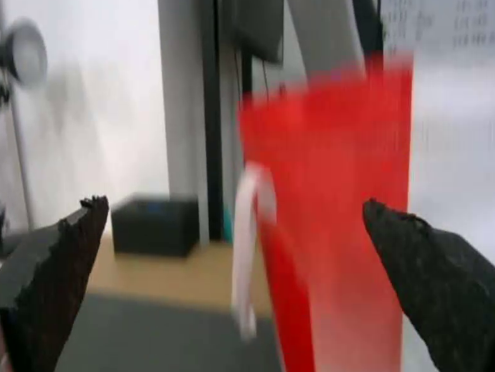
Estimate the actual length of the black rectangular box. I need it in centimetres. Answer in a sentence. The object referred to as the black rectangular box is roughly 22.5 centimeters long.
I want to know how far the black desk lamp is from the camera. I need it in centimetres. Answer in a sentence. The z-distance from the camera to the black desk lamp is 71.8 centimeters.
